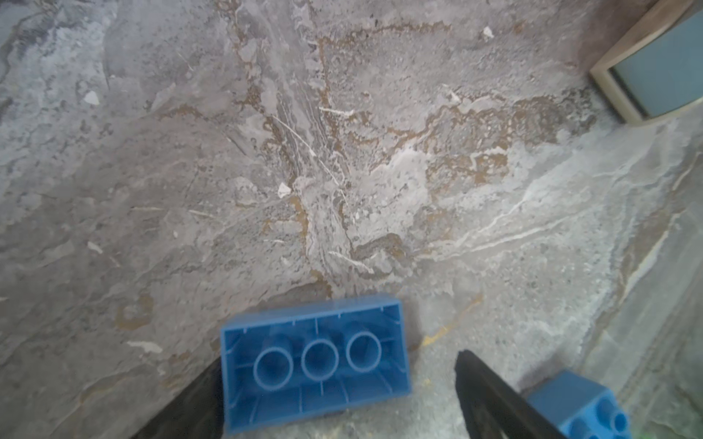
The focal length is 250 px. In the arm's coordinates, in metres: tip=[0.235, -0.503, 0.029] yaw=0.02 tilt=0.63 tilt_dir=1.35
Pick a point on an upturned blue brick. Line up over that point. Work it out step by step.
Upturned blue brick: at (315, 361)
Going straight down, the gripper lands at: (345, 363)
Offset right in the image: about -0.012 m
Offset up in the image: about 0.002 m
Image right, in the arm's axes = (cos(yaw), sin(yaw)) = (cos(0.02), sin(0.02)) = (1.000, 0.020)
Image up, in the arm's axes = (-sin(yaw), cos(yaw)) = (-0.020, 1.000)
Move = offset right * image right + offset up * image up = -0.012 * (1.000, 0.020) + 0.002 * (-0.020, 1.000) = (-0.012, 0.002) m
New position = tip + move = (0.235, -0.503) + (-0.012, 0.002) = (0.223, -0.501) m
Distance to move = sqrt((-0.012)^2 + 0.002^2) = 0.012 m
Already lined up (within 0.02 m)? 0.012 < 0.02, so yes
